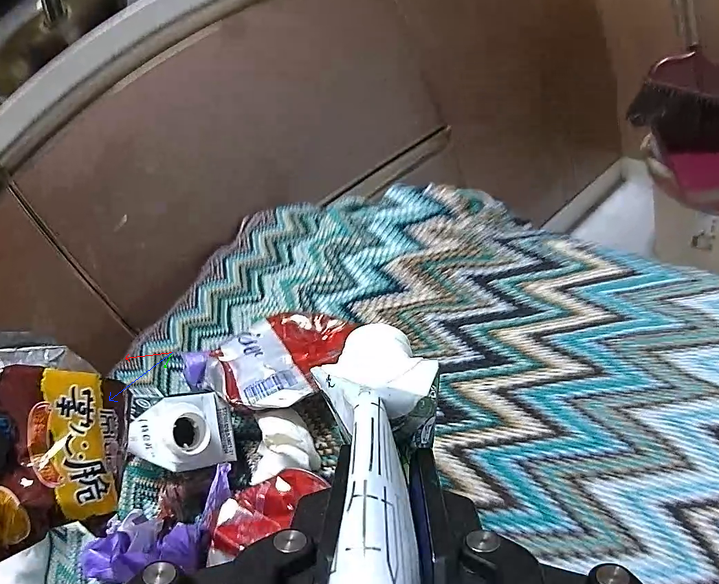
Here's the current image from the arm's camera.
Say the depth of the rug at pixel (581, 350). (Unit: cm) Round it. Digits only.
21

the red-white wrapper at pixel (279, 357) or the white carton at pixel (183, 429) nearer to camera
white carton

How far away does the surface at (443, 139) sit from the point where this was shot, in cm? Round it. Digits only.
68

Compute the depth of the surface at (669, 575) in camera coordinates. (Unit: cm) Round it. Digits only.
11

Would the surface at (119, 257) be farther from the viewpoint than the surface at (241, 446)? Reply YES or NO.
YES

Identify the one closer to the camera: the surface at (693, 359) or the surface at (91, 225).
surface at (693, 359)

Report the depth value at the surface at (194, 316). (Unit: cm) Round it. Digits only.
44

